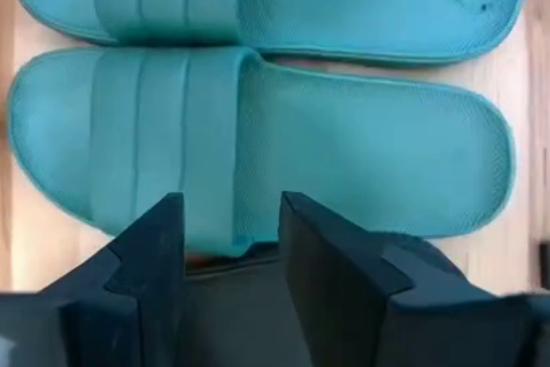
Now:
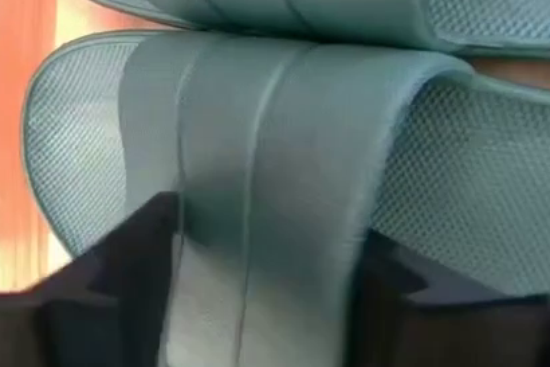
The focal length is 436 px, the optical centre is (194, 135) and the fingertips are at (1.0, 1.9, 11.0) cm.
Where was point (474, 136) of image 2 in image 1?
[267, 92]
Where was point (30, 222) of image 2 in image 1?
out of view
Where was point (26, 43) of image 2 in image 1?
out of view
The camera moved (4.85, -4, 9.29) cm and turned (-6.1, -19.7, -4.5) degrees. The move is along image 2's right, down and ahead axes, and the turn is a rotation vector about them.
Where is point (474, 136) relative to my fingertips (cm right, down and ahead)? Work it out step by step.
Same point in image 1: (267, 92)
Lens distortion: small
With the camera's turn undone = (267, 92) rotated by (6.1, 19.7, 4.5) degrees = (447, 48)
Disparity in y = 48 - 136 = -88 px
Pixels from centre = 48 - 135 = -87 px
Depth = (focal length · move down - pixels from centre · move ahead) / disparity = (436 · (-4) - (-87) · 9.29) / (-88) = (-1744 - (-808.23)) / (-88) = -935.77 / (-88) = 10.6 cm
Right of the camera = (x - centre x) · depth / focal length = (474 - 194) · 10.6 / 436 = 6.8 cm
Down from the camera = (y - centre y) · depth / focal length = (136 - 135) · 10.6 / 436 = 0.0 cm
From the fingertips = (right, down, depth) - fingertips = (6.8, 0.0, 10.6) - (1.0, 1.9, 11.0) = (5.8, -1.9, -0.4) cm
If I closed now, would that point be between the fingertips? no
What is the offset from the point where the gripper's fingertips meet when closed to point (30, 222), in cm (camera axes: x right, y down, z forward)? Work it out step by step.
Same point in image 1: out of view, so can't triangulate
Depth ≈ 19.9 cm
Right of the camera = (x - centre x) · depth / focal length = (30 - 194) · 19.9 / 436 = -7.5 cm
Down from the camera = (y - centre y) · depth / focal length = (222 - 135) · 19.9 / 436 = 4.0 cm
From the fingertips = (right, down, depth) - fingertips = (-7.5, 4.0, 19.9) - (1.0, 1.9, 11.0) = (-8.5, 2.1, 8.9) cm
If I closed now, would that point be between the fingertips? no
